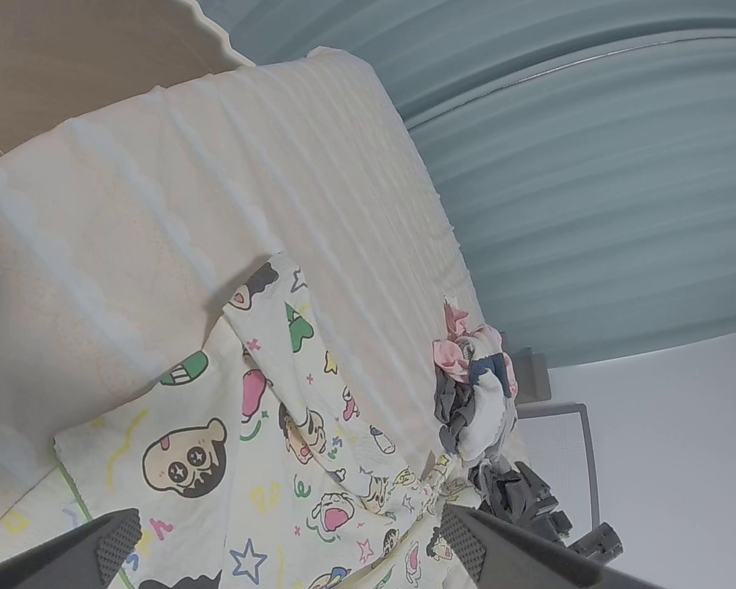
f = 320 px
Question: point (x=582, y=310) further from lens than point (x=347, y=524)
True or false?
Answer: True.

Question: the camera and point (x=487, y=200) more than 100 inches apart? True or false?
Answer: False.

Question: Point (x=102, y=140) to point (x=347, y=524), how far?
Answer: ~13.4 inches.

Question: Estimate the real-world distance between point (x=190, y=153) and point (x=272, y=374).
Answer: ~7.0 inches.

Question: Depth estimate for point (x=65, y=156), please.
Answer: ~5.1 inches.

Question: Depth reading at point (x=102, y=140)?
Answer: ~6.0 inches.

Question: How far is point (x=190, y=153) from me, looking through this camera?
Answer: ~8.5 inches.

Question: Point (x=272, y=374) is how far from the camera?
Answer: ~7.5 inches.

